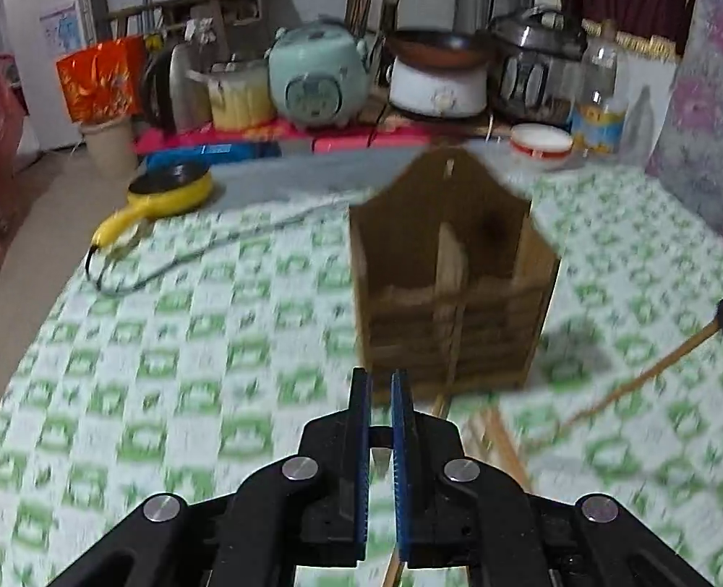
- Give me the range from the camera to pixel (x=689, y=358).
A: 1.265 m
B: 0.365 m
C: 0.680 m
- B
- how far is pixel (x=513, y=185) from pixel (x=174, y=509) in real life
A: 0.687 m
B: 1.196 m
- A
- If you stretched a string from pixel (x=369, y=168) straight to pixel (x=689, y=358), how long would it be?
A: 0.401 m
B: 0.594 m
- B
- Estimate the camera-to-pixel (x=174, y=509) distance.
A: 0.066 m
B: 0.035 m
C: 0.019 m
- A
